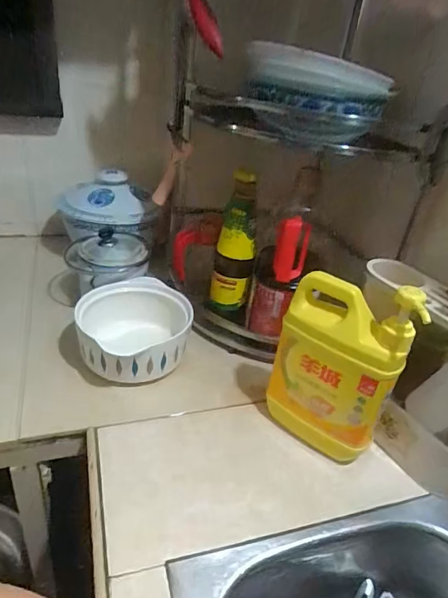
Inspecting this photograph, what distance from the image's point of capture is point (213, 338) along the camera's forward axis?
0.740 m

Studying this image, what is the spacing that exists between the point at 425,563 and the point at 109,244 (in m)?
0.639

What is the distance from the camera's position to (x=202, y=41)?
1.948 feet

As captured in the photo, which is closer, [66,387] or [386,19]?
[66,387]

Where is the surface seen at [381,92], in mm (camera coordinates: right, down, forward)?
(184, -242, 506)

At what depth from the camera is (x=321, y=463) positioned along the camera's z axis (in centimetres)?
56.4

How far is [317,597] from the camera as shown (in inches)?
20.71

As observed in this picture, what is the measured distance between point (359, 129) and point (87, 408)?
0.524m

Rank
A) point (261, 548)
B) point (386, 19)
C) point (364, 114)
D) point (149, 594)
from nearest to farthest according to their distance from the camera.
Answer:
point (149, 594) → point (261, 548) → point (364, 114) → point (386, 19)

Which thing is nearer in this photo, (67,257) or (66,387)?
(66,387)

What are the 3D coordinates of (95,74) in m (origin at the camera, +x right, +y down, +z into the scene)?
(-0.245, -0.428, 0.825)

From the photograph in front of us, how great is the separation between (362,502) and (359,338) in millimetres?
205

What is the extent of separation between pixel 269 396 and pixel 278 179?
31.9 centimetres

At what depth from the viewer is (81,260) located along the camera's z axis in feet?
2.423

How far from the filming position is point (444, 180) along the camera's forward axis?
556 mm

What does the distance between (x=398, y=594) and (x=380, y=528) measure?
123mm

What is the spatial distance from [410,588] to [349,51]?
0.814m

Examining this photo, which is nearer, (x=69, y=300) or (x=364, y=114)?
(x=364, y=114)

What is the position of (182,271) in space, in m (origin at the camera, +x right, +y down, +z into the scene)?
(-0.077, -0.051, 0.811)

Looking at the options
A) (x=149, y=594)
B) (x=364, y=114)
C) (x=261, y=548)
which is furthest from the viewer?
(x=364, y=114)

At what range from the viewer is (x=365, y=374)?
0.483 m

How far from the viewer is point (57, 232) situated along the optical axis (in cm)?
103.1

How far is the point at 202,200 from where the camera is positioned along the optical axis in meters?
0.820
